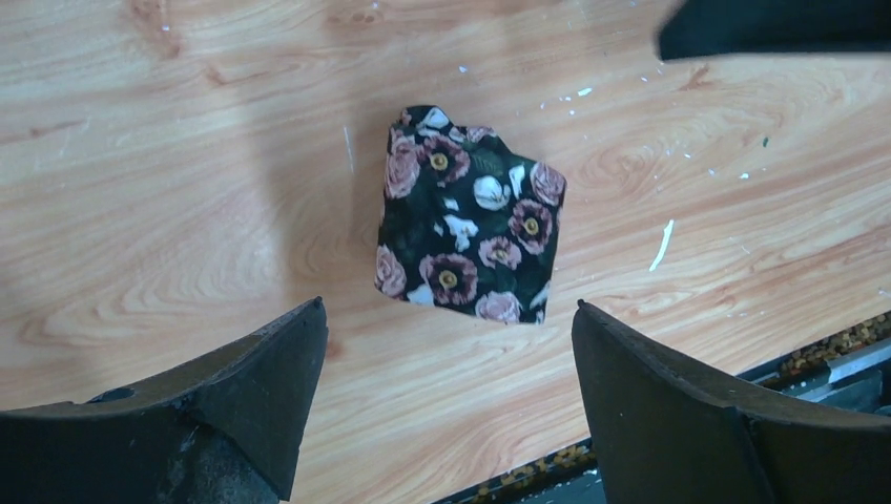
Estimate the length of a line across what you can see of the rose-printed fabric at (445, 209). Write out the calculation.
Actual size ≈ 7.5 cm
Endpoints: (385, 199), (557, 230)
Size in pixels = √((557 - 385)² + (230 - 199)²) = 175 px
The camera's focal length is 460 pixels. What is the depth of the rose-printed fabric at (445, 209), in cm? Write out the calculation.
Distance = focal length × actual size / size in pixels = 460 × 7.5 / 175 = 19.7 cm
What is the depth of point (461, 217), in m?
0.182
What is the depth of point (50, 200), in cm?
19.7
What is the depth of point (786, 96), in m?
0.284
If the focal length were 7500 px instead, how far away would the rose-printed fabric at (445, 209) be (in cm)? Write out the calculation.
Distance = focal length × actual size / size in pixels = 7500 × 7.5 / 175 = 321.4 cm
